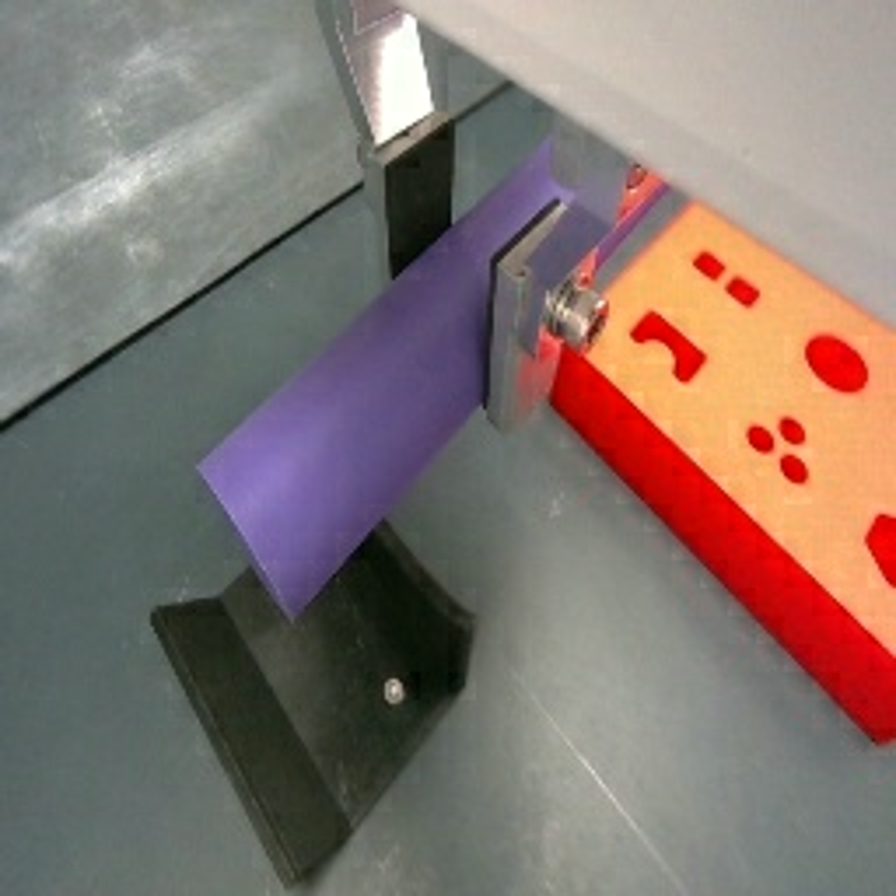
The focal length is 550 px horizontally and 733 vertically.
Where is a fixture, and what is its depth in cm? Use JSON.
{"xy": [309, 687], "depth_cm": 28.2}
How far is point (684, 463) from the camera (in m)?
0.302
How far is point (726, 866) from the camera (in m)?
0.258
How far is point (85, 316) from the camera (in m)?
0.367
